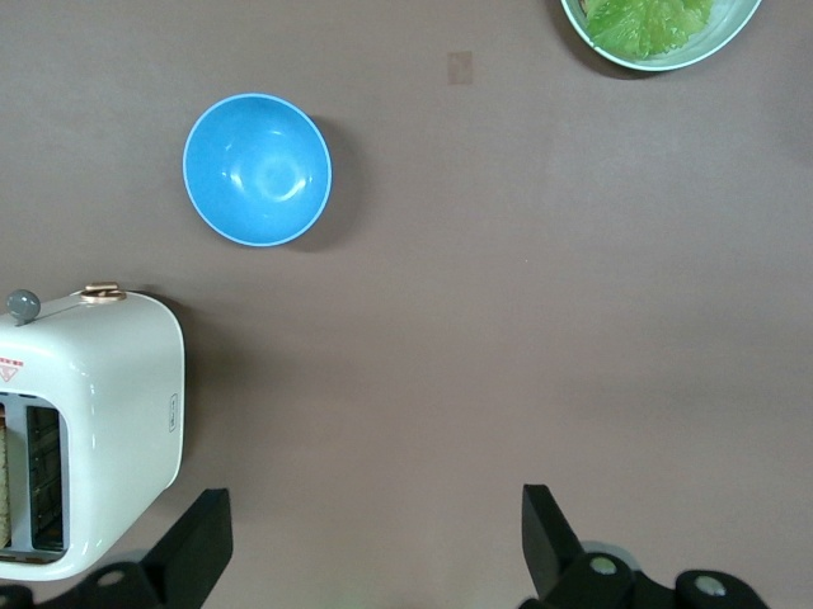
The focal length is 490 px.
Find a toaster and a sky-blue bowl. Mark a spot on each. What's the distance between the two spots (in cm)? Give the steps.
Toaster: pixel (92, 358), depth ≈ 38.7 cm
Sky-blue bowl: pixel (258, 174), depth ≈ 48.4 cm
Offset in the image plane ≈ 20.0 cm
Depth offset = 48.4 - 38.7 = 9.7 cm
Straight-line distance = sqrt(offset in the image plane^2 + depth offset^2) = sqrt(20.0^2 + 9.7^2) = 22.2 cm
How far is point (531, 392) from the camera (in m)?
0.544
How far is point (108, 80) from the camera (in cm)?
47.7
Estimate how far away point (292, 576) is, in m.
0.595
